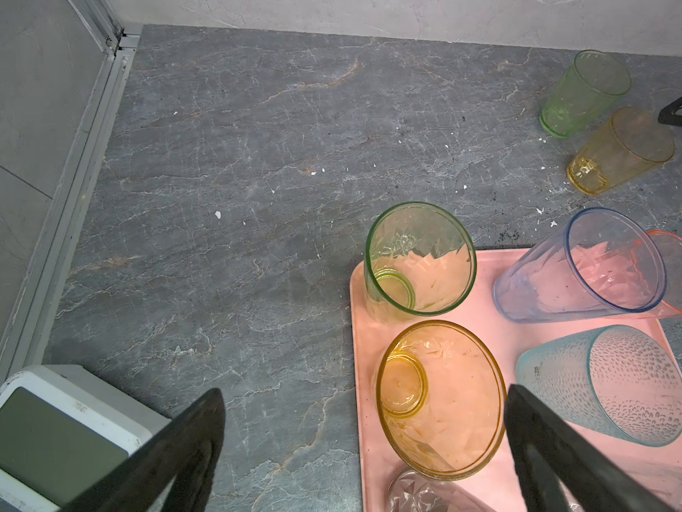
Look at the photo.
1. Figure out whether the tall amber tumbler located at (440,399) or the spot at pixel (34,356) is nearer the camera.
the tall amber tumbler located at (440,399)
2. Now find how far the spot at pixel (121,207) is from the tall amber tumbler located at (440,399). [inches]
16.4 inches
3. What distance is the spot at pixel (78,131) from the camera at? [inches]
18.1 inches
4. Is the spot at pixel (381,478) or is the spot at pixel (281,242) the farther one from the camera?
the spot at pixel (281,242)
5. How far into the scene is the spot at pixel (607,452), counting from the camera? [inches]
11.3 inches
